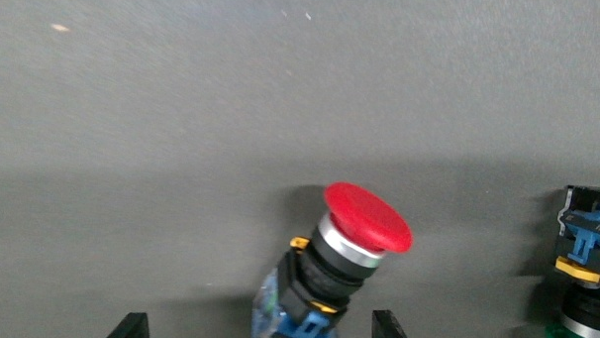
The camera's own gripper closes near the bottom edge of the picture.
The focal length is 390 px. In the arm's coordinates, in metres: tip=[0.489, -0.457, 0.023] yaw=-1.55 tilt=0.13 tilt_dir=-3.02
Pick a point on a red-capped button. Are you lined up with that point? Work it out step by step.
Red-capped button: at (363, 217)
Where the gripper would land: (262, 336)
Offset right in the image: about 0.038 m
Offset up in the image: about 0.058 m
Image right, in the arm's axes = (cos(yaw), sin(yaw)) = (cos(-1.55), sin(-1.55)) = (0.021, -1.000)
Image up, in the arm's axes = (-sin(yaw), cos(yaw)) = (1.000, 0.021)
Move = offset right * image right + offset up * image up = 0.038 * (0.021, -1.000) + 0.058 * (1.000, 0.021) = (0.059, -0.037) m
Target = tip + move = (0.489, -0.457) + (0.059, -0.037) = (0.548, -0.494) m
Distance to move = sqrt(0.059^2 + (-0.037)^2) = 0.070 m
Lined up (within 0.02 m)? 0.070 >= 0.02, so no
